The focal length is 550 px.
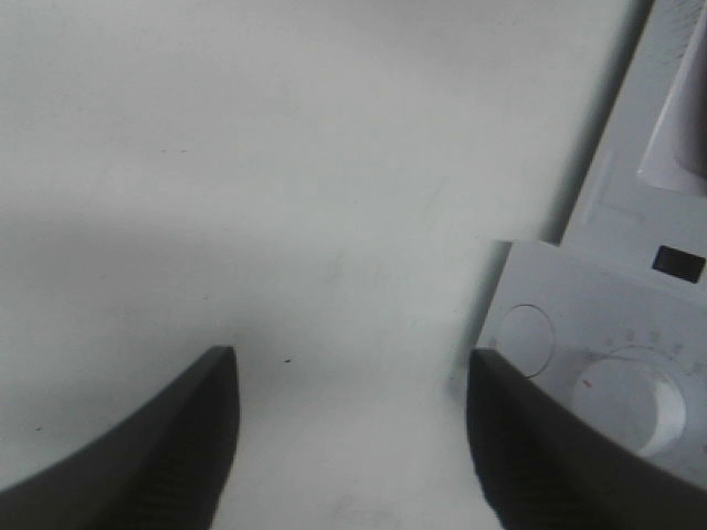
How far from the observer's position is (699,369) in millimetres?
212

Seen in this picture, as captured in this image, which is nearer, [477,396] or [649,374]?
[477,396]

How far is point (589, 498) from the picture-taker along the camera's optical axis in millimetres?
69

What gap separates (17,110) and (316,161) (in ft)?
0.35

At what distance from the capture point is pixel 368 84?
0.24m

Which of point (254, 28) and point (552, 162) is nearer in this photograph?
point (254, 28)

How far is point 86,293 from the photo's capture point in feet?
0.68

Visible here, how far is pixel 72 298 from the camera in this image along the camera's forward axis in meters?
0.20

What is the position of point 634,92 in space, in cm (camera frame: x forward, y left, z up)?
(26.1, -13.1, 7.1)

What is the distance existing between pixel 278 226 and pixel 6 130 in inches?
3.99

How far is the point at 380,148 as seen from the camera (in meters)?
0.25

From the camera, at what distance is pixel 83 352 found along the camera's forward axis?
211mm

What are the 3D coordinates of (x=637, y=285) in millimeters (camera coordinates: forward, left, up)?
(240, -122, -18)

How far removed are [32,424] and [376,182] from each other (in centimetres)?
16.7

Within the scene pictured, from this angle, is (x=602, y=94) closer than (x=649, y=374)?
No

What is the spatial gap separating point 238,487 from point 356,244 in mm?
127

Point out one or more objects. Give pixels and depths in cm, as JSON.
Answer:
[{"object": "knob", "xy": [630, 404], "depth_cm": 21.5}]

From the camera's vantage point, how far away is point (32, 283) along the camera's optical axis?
0.645 feet
